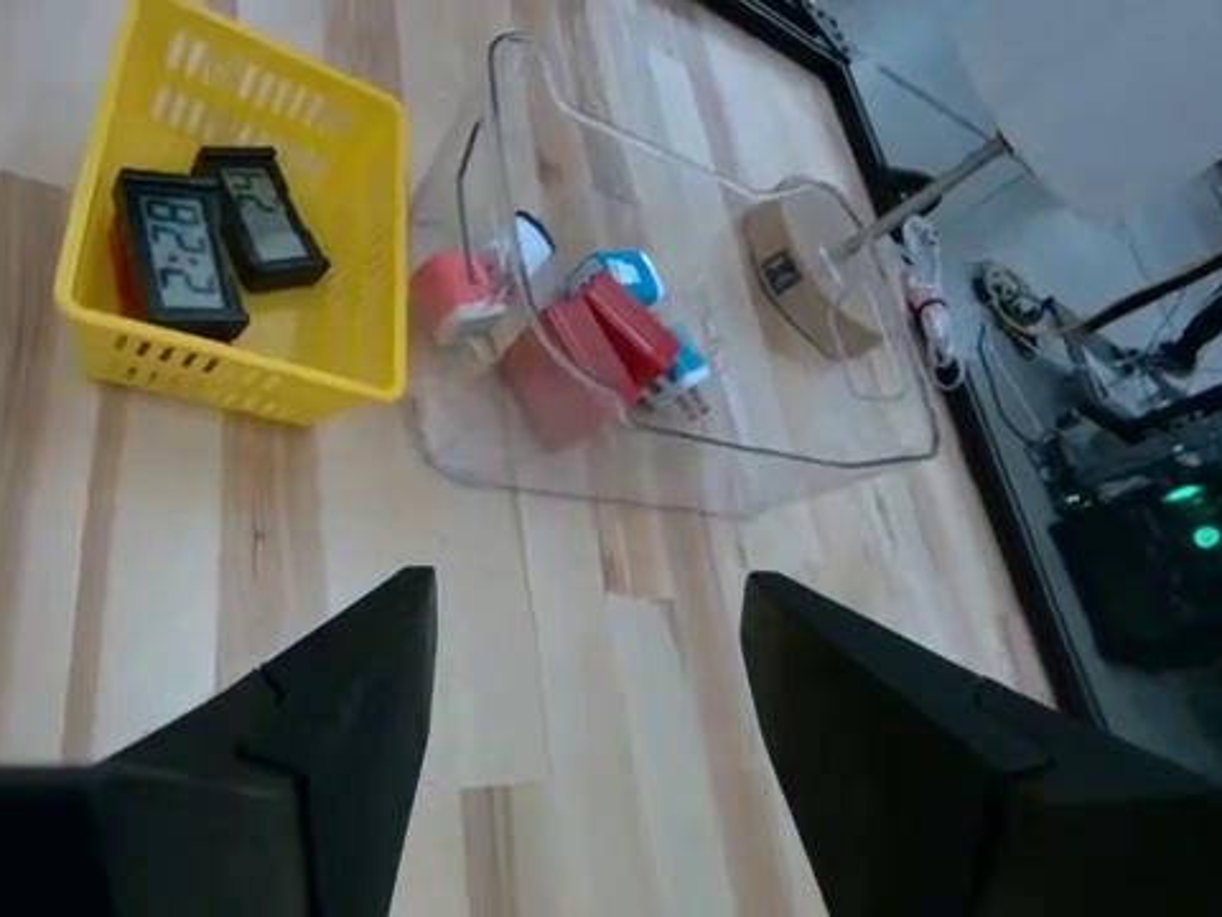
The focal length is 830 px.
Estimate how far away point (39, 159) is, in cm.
31.6
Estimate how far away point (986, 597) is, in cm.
59.1
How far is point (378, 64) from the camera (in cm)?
45.4
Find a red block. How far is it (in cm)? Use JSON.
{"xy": [568, 408], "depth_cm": 36.8}
